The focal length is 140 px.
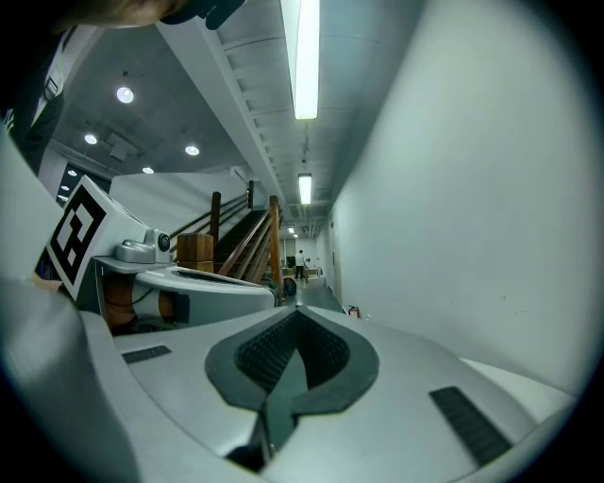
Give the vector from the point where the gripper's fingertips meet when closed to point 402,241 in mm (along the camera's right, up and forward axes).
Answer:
(688, 34, 732)

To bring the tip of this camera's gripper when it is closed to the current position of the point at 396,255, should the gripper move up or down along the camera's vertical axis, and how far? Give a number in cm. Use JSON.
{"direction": "down", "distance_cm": 6.2}

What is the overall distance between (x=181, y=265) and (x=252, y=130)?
1.423m

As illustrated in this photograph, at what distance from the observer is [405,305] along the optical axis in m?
0.782

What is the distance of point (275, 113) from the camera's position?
1.194 meters

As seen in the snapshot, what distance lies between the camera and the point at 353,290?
1977 mm

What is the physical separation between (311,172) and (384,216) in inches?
68.71

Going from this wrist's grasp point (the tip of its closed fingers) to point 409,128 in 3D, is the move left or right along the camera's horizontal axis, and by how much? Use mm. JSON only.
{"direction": "right", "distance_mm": 635}

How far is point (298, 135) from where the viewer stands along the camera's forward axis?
1.539 meters

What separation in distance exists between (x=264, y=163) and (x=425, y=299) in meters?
2.136

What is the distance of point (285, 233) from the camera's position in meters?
5.197

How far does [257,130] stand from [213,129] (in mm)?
3663

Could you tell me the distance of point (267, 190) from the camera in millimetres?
2580

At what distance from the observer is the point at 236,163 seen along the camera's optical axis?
522.0 cm

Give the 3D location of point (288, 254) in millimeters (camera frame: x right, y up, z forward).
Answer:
(-469, -568, 5309)

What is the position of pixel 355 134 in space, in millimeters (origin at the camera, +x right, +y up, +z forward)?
(633, 1217, 1378)

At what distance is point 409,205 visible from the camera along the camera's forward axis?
29.05 inches

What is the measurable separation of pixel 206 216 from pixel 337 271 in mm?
3117

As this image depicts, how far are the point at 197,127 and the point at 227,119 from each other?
4.140m

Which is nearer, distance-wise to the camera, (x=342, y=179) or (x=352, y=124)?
(x=352, y=124)

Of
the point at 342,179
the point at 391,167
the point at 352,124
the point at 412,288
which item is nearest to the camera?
the point at 412,288

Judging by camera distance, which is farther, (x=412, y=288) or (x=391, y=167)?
(x=391, y=167)

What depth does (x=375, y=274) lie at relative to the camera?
126.8cm

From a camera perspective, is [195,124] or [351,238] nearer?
[351,238]

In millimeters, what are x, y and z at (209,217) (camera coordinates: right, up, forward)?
(-2049, 485, 2852)

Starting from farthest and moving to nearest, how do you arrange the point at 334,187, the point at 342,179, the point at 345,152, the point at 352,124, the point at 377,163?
the point at 334,187, the point at 342,179, the point at 345,152, the point at 352,124, the point at 377,163

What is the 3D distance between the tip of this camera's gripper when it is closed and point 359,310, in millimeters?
2001
